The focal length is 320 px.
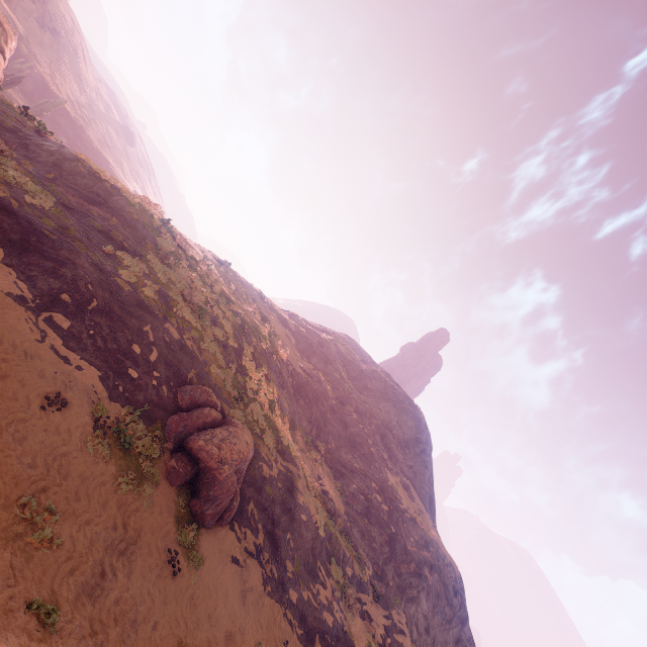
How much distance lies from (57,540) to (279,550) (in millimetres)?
11008

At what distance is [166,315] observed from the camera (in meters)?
16.1

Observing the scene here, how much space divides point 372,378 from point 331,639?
119 ft

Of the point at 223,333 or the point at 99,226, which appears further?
the point at 223,333

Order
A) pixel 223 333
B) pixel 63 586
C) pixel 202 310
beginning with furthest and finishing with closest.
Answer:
pixel 223 333 → pixel 202 310 → pixel 63 586

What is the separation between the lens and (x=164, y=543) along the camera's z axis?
1026 cm

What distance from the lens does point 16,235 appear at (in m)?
12.4

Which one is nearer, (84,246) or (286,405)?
(84,246)

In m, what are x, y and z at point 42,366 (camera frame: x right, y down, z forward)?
(-8.74, 1.34, 10.08)

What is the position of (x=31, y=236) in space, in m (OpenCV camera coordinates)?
(-11.46, -3.44, 12.71)

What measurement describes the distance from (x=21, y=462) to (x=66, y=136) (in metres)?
72.3

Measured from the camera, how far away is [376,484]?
3112cm

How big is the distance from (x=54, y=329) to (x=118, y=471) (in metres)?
5.40

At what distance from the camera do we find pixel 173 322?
1636 cm

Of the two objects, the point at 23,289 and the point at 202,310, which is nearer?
the point at 23,289

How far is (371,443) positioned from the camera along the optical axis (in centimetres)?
3606

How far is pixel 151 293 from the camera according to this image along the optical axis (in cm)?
1592

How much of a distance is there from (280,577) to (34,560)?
11.4 meters

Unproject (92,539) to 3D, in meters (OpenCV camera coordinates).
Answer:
(-5.79, 5.41, 8.10)

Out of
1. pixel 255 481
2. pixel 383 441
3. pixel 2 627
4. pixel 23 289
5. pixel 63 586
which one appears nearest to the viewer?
pixel 2 627

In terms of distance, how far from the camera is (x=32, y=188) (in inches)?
560

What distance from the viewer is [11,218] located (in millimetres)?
12500

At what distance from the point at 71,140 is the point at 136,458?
71425 mm
